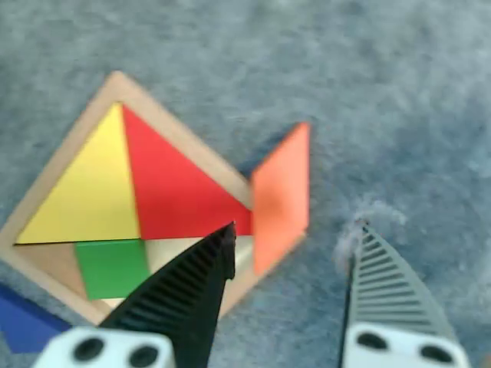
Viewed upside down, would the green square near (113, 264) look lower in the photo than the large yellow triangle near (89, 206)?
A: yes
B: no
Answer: B
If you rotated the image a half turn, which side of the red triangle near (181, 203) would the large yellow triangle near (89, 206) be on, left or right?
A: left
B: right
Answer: B
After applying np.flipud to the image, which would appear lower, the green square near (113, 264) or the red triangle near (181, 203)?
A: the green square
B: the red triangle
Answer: B
